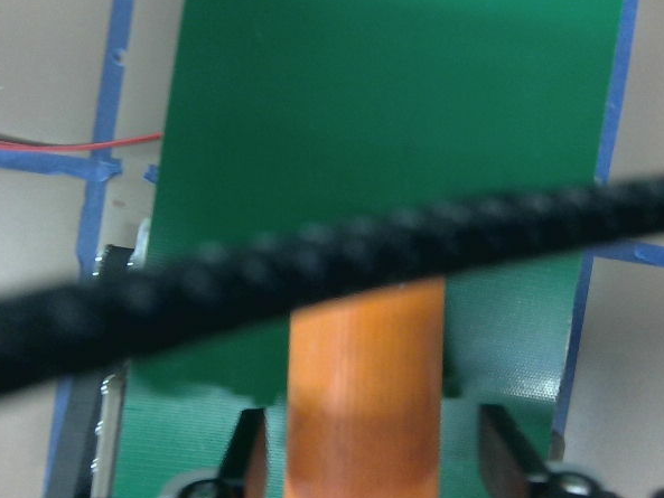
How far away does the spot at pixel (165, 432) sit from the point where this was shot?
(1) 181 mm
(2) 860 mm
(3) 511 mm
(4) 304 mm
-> (1)
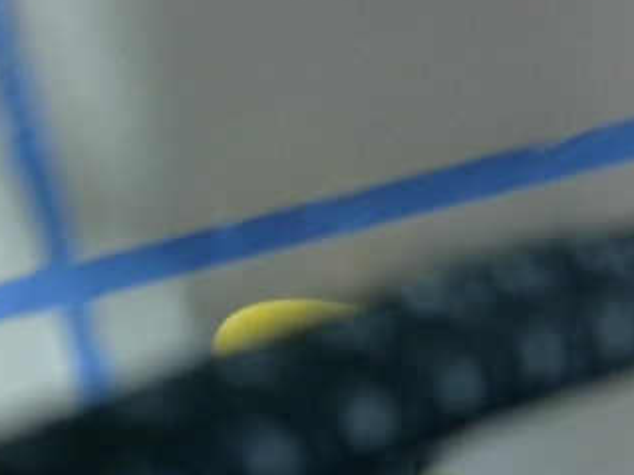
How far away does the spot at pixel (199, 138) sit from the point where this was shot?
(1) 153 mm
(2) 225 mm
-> (2)
